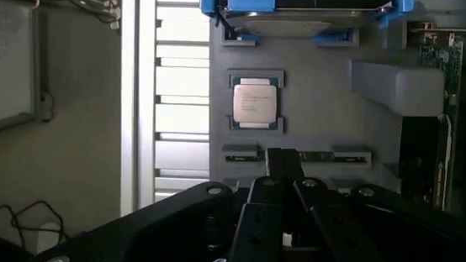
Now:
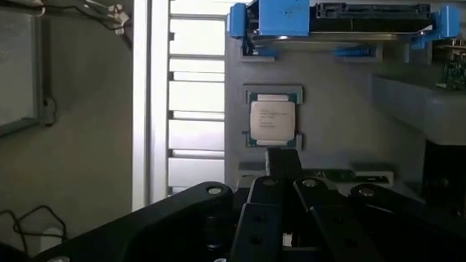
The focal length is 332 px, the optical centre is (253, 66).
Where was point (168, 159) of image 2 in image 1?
[155, 142]
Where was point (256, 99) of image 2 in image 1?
[238, 83]
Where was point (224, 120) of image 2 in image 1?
[209, 104]
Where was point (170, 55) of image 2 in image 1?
[157, 42]
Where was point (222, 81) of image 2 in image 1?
[207, 67]
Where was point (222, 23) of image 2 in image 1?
hidden
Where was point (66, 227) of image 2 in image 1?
[64, 222]
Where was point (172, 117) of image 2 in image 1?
[159, 101]
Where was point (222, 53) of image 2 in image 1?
[207, 39]
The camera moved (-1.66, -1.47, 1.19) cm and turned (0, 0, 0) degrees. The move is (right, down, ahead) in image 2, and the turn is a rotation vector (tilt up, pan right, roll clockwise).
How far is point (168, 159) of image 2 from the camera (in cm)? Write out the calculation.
Match in image 1: (155, 142)
Lens distortion: small
Corrected for the turn = (155, 142) rotated by (0, 0, 0) degrees = (155, 142)
Disparity in y = 142 - 159 = -17 px
Pixels from centre = 142 - 66 = 76 px
Depth = (focal length * move down - pixels from centre * move ahead) / disparity = (332 * (-1.47) - 76 * 1.19) / (-17) = (-488.04 - 90.44) / (-17) = -578.48 / (-17) = 34.0 cm
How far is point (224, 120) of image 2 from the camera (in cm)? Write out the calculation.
Match in image 1: (209, 104)
Lens distortion: small
Corrected for the turn = (209, 104) rotated by (0, 0, 0) degrees = (209, 104)
Disparity in y = 104 - 120 = -16 px
Pixels from centre = 104 - 66 = 38 px
Depth = (focal length * move down - pixels from centre * move ahead) / disparity = (332 * (-1.47) - 38 * 1.19) / (-16) = (-488.04 - 45.22) / (-16) = -533.26 / (-16) = 33.3 cm
